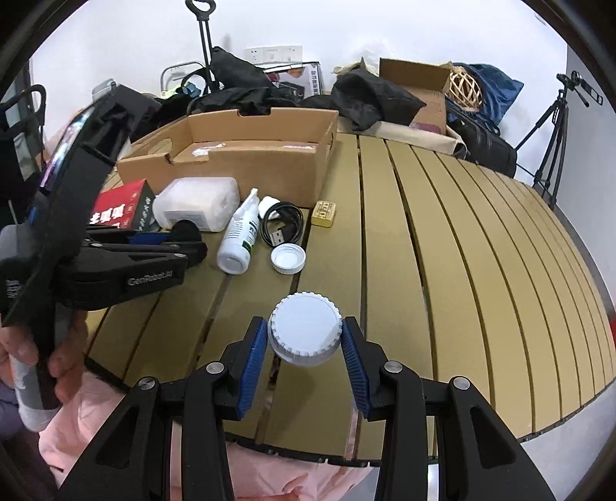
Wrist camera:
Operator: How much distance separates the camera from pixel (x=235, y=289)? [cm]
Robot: Approx. 18.6 cm
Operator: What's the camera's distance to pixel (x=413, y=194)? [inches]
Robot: Approx. 11.2 in
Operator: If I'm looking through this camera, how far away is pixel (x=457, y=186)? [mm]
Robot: Approx. 313 mm
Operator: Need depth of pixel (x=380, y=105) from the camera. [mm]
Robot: Approx. 410 mm
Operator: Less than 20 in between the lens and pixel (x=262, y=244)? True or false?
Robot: True
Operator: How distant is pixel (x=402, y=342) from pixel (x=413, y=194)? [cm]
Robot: Approx. 21.2 cm
